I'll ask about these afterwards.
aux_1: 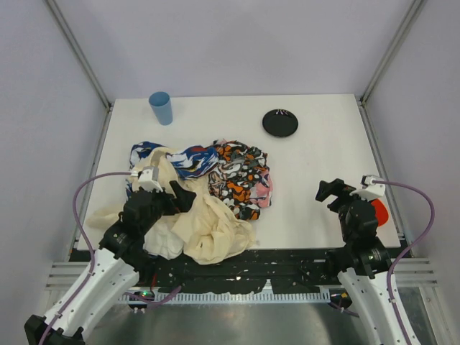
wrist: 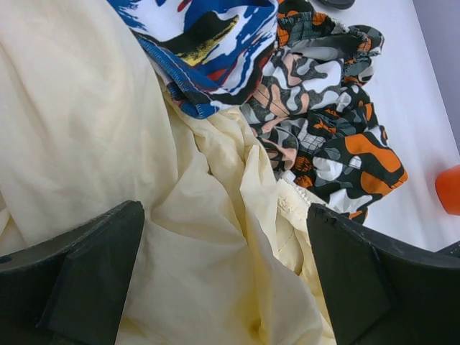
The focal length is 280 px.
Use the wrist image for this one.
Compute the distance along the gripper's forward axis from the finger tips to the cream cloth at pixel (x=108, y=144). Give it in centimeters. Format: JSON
{"answer_cm": 0.8}

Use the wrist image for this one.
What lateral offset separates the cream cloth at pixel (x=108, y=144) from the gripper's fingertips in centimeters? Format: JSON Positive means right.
{"right_cm": -5.0}

